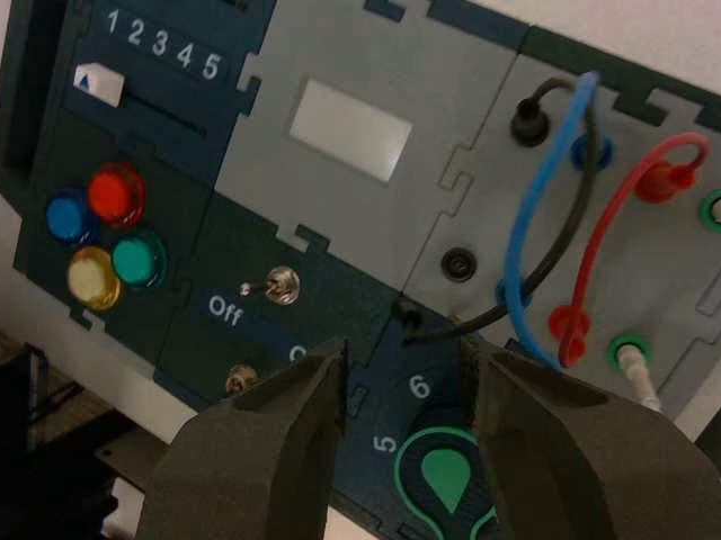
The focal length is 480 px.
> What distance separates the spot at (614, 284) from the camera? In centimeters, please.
16.9
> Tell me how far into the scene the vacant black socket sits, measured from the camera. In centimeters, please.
18.7
